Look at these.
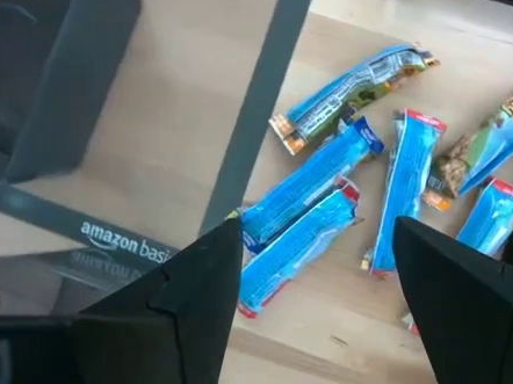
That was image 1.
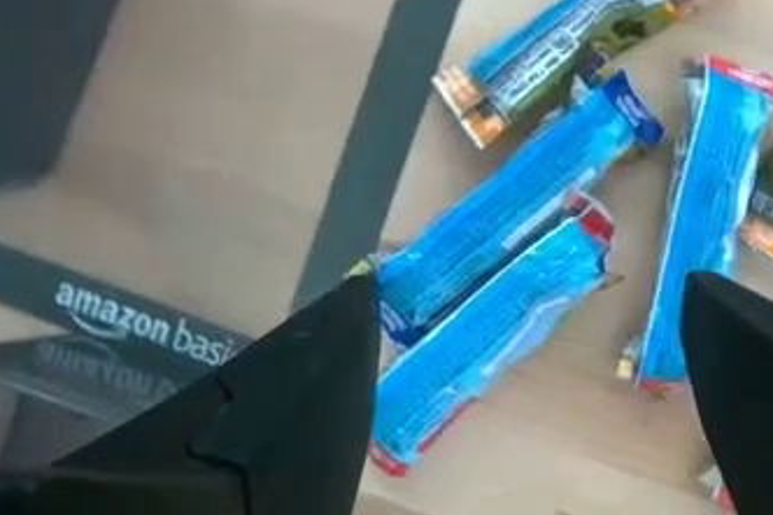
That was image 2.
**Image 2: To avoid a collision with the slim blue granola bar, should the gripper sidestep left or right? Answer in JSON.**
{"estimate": "left"}

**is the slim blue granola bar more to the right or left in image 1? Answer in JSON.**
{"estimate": "right"}

